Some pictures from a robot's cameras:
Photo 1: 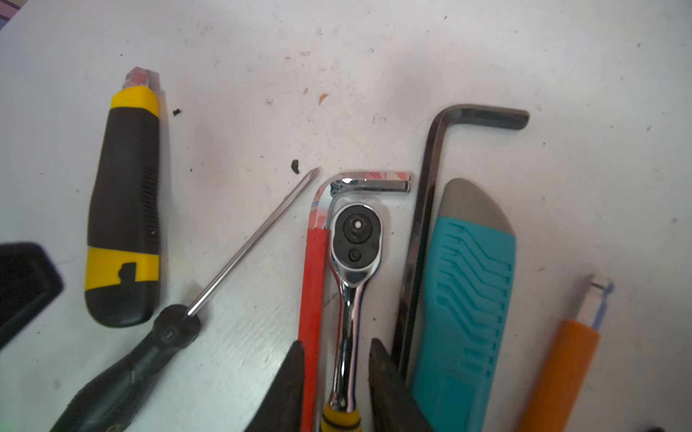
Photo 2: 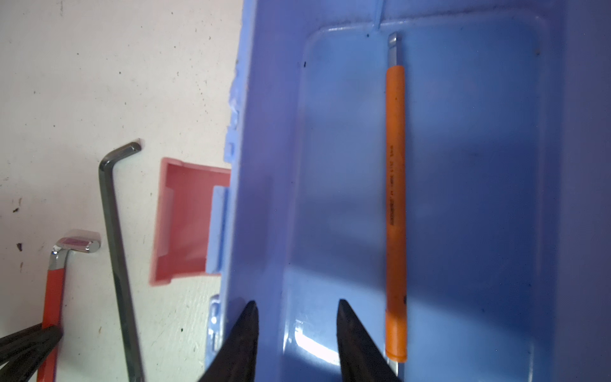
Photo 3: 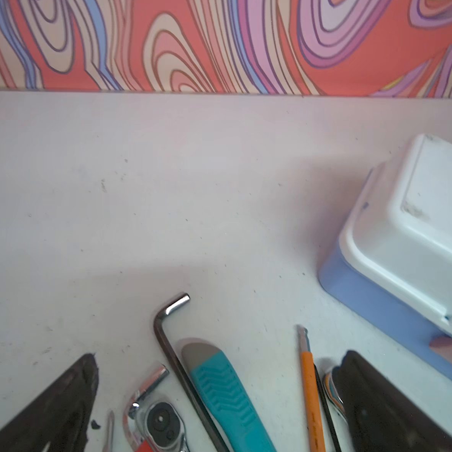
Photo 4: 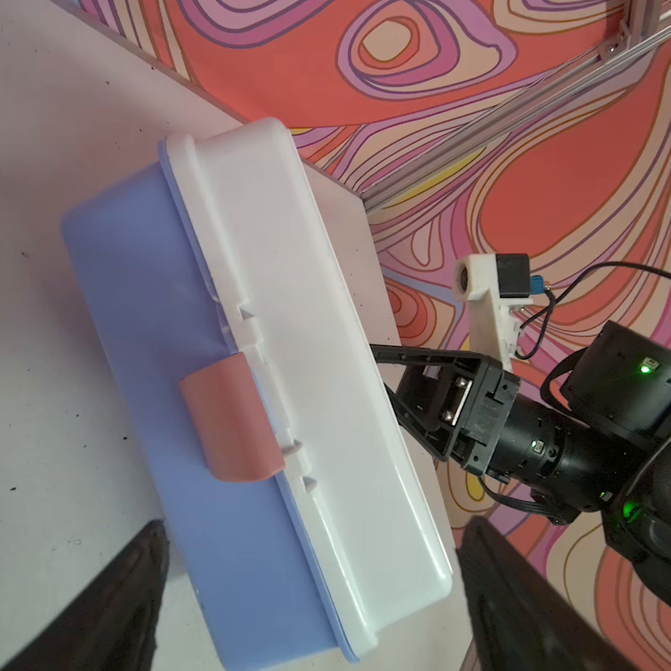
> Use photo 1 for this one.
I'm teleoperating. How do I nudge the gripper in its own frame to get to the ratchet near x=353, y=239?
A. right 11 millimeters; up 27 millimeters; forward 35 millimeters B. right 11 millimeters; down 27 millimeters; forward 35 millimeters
A. right 11 millimeters; up 27 millimeters; forward 35 millimeters
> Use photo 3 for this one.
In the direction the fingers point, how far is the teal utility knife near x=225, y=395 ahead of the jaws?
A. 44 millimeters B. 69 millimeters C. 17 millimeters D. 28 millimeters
B. 69 millimeters
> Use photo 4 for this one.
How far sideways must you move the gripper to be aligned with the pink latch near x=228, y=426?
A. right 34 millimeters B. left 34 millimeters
B. left 34 millimeters
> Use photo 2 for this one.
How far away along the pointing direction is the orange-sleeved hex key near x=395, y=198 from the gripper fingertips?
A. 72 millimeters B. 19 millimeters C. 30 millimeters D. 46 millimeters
D. 46 millimeters
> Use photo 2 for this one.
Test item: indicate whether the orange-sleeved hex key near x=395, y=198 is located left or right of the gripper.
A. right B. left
A. right
